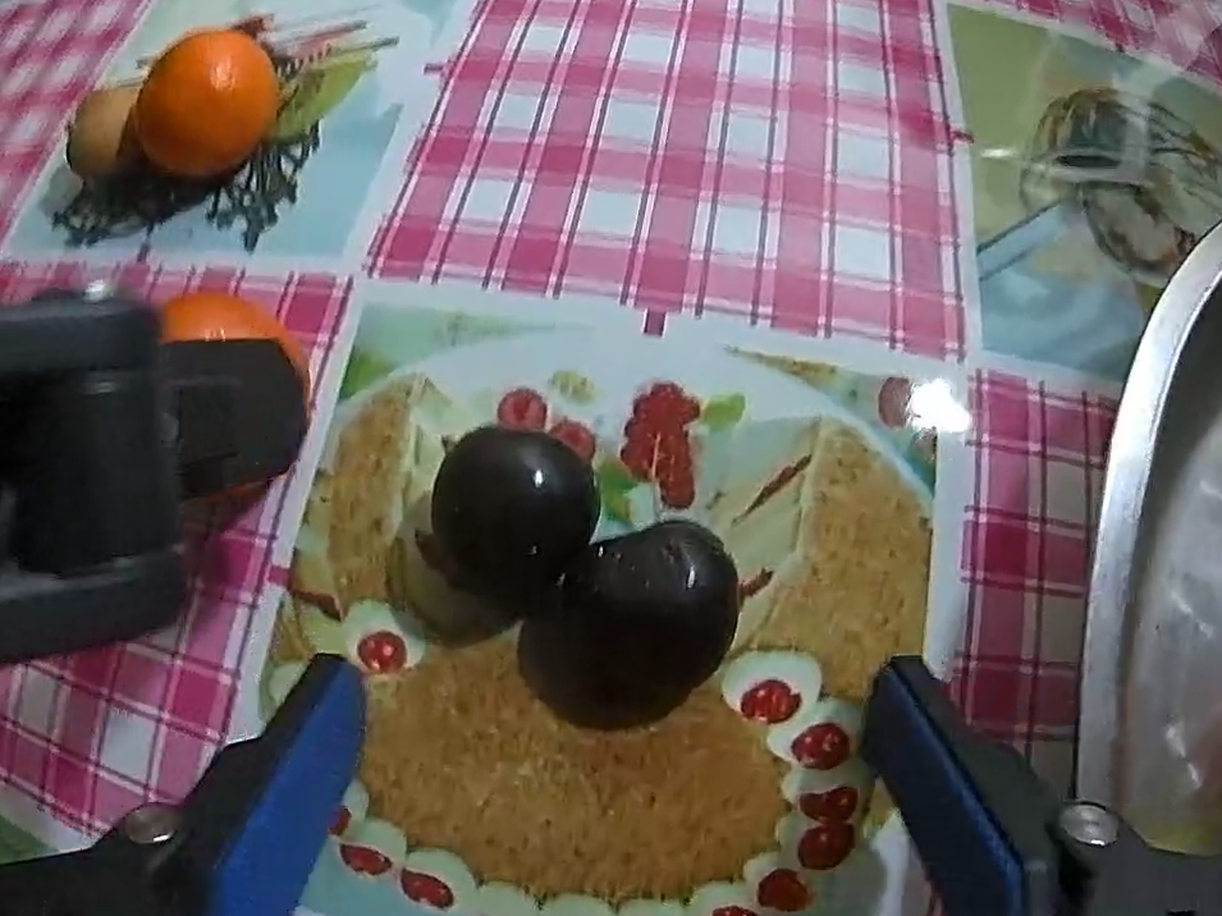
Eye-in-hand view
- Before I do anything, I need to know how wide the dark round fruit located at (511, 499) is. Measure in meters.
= 0.025
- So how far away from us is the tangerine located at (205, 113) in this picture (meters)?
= 0.143
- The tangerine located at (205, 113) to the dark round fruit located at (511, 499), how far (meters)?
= 0.113
